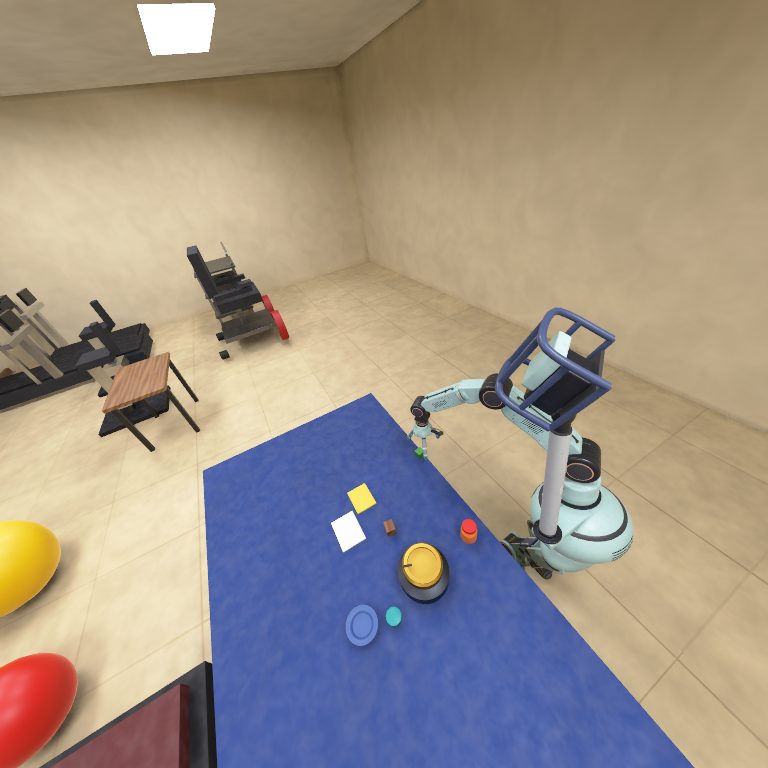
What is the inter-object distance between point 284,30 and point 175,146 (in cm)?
253.6

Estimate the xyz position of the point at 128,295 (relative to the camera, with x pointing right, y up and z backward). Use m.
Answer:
(-4.555, 1.578, -5.336)

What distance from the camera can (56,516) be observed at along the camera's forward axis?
2.593m

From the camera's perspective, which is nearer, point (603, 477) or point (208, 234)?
point (603, 477)

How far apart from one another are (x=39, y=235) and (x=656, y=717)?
8.000 m

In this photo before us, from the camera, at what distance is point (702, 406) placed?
251.4 cm

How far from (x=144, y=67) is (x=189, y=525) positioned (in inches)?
212.46

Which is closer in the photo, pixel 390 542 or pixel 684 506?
pixel 390 542

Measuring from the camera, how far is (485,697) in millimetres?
895

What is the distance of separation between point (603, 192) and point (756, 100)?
862 millimetres

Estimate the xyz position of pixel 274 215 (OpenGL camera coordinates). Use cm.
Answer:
(-211.8, 325.9, -579.0)

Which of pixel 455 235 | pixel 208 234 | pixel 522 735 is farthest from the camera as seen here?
pixel 208 234

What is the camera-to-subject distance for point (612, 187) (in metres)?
2.463

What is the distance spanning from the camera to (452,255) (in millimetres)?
4509

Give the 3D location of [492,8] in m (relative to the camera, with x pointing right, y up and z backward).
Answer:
(0.981, 3.395, -2.706)

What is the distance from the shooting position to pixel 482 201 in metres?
3.642

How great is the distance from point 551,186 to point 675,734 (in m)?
3.755

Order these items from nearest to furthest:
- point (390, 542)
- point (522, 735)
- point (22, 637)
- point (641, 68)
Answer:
1. point (522, 735)
2. point (390, 542)
3. point (22, 637)
4. point (641, 68)

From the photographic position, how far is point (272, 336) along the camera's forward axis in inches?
185.85

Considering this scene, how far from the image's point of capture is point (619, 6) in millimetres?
2029

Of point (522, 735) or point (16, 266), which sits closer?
point (522, 735)

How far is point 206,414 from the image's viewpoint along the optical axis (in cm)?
340.7

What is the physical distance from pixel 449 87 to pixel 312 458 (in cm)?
432.5
